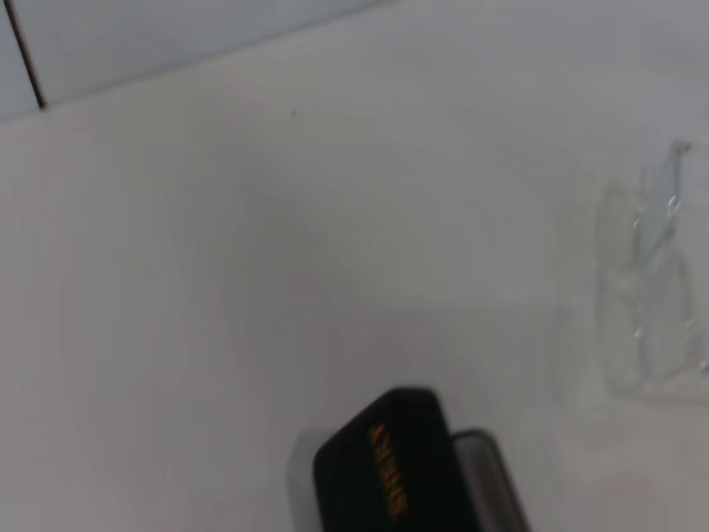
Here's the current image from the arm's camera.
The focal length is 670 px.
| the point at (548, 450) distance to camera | 30.2 cm. |
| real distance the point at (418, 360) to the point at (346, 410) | 4.3 cm. |
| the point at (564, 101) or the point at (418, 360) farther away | The point at (564, 101). |
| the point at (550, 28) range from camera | 47.7 cm. |
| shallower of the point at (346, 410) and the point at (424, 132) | The point at (346, 410). |
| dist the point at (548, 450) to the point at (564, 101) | 23.6 cm. |
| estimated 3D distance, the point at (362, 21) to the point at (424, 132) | 10.7 cm. |
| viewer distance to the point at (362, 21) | 46.0 cm. |
